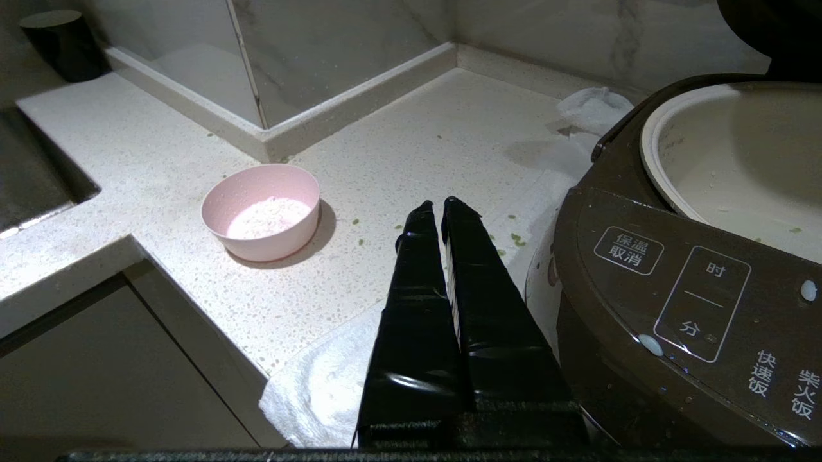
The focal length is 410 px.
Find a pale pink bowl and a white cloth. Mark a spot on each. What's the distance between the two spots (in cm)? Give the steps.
Pale pink bowl: at (278, 180), depth ≈ 47.5 cm
White cloth: at (309, 402), depth ≈ 31.4 cm
Offset in the image plane ≈ 20.5 cm
Depth offset = 47.5 − 31.4 = 16.1 cm
Distance = √(offset in the image plane² + depth offset²) = √(20.5² + 16.1²) = 26.1 cm
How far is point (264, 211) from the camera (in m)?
0.474
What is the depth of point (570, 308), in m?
0.160
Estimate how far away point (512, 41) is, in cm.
67.9
